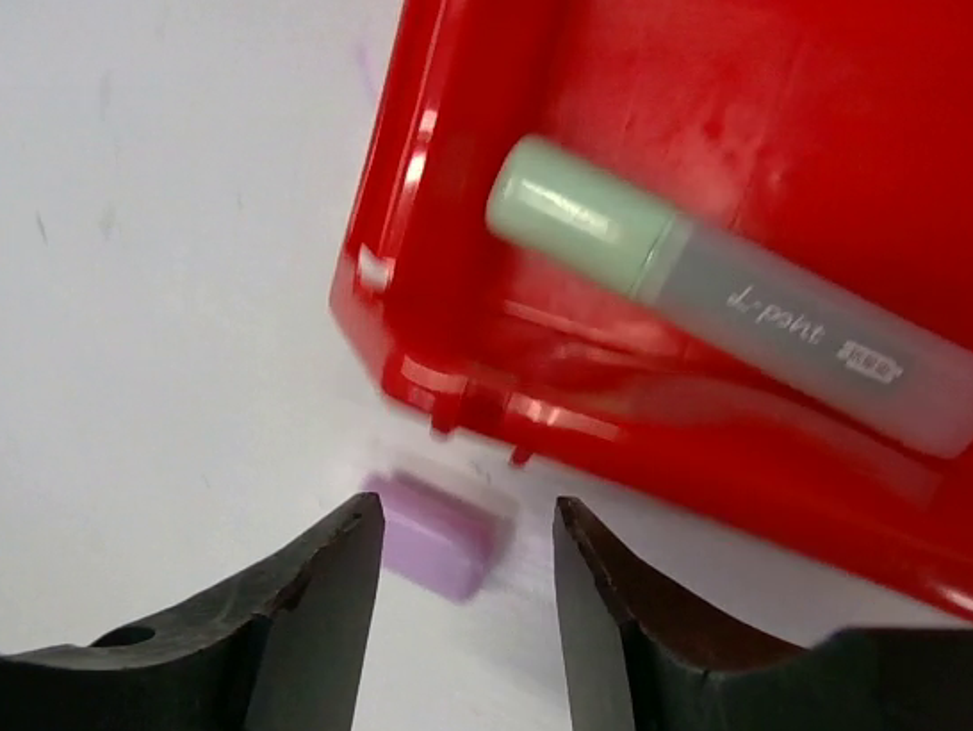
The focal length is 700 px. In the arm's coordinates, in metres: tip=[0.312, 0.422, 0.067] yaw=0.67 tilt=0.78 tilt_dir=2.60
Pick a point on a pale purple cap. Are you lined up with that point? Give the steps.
Pale purple cap: pixel (442, 535)
Spot straight below the gripper: (524, 470)
Gap right in the image ~ -0.017 m
Gap up in the image ~ -0.015 m
Image right, in the arm's axes = (cos(yaw), sin(yaw)) = (cos(0.67), sin(0.67)) = (0.784, 0.621)
Image up, in the arm's axes = (-sin(yaw), cos(yaw)) = (-0.621, 0.784)
Move = gap right * image right + gap up * image up = -0.017 * (0.784, 0.621) + (-0.015) * (-0.621, 0.784) = (-0.004, -0.022) m
New position = tip + move = (0.312, 0.422) + (-0.004, -0.022) = (0.308, 0.400) m
Length of the move = sqrt((-0.004)**2 + (-0.022)**2) = 0.022 m
Lined up (within 0.02 m)? 0.022 >= 0.02, so no
